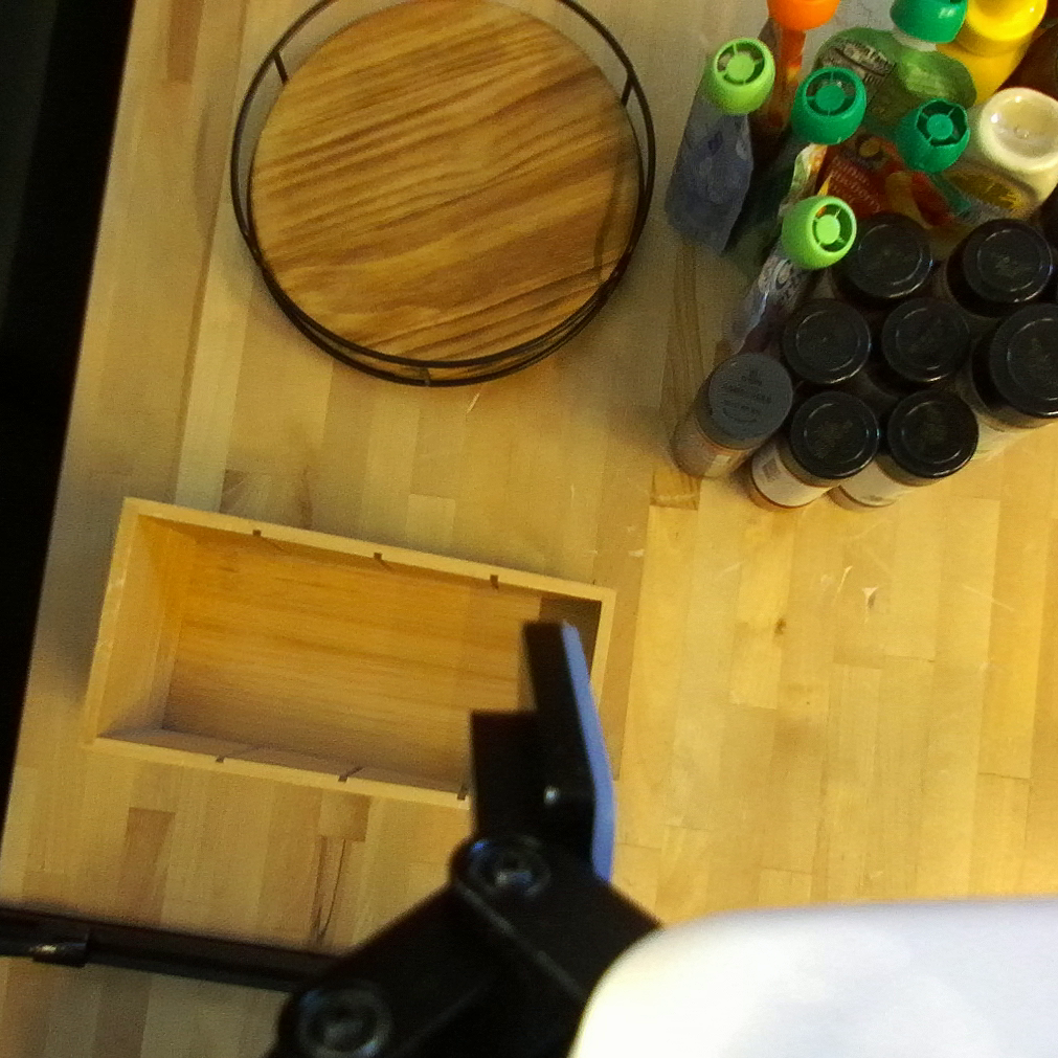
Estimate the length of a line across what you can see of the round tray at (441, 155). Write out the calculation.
Real span: about 24.8 cm
Opposite edges: (231, 192), (652, 192)
Apparent span = 652 - 231 = 421 px
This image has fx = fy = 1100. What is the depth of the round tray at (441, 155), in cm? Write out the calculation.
Depth = focal length * real span / apparent span = 1100 * 24.8 / 421 = 64.8 cm
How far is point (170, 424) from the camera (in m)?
0.666
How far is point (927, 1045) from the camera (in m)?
0.070
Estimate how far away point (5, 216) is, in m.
0.873
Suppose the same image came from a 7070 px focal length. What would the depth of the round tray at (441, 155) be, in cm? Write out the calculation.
Depth = focal length * real span / apparent span = 7070 * 24.8 / 421 = 416.5 cm
